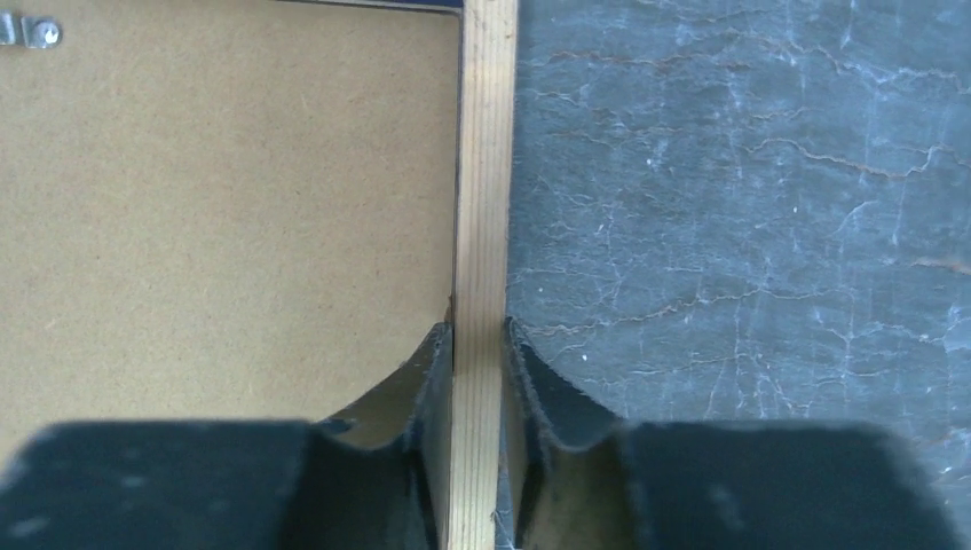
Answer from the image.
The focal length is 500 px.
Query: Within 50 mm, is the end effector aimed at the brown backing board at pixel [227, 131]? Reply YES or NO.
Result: NO
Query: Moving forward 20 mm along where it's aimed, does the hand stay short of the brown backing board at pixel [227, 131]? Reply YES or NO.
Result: YES
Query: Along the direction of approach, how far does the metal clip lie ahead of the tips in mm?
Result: 54 mm
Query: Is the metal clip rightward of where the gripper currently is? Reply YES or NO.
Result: NO
